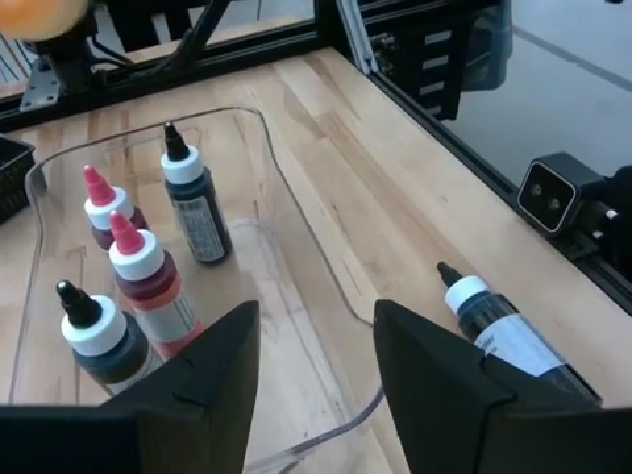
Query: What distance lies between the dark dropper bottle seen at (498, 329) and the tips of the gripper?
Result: ~18.4 cm
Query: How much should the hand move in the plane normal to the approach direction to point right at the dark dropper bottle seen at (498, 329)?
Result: right by 11.6 cm, down by 7.8 cm
